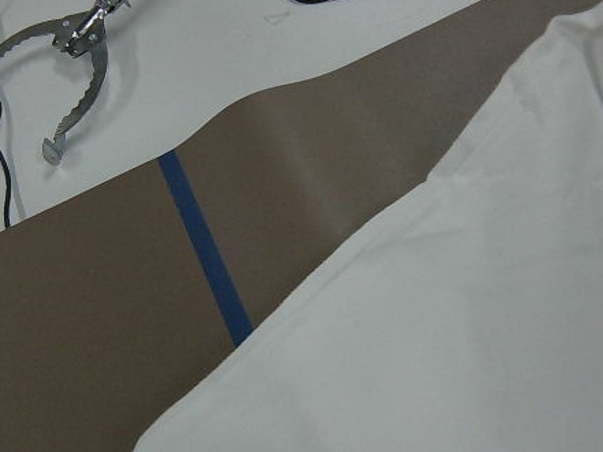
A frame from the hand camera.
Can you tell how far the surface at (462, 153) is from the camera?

It's about 0.287 metres away.

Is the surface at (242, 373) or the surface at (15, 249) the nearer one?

Looks like the surface at (242, 373).

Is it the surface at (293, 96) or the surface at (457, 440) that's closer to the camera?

The surface at (457, 440) is in front.

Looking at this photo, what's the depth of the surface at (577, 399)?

I'd say 0.235 metres.

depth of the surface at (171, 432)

Around 0.235 metres.

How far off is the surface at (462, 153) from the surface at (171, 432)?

Estimated: 0.170 metres.

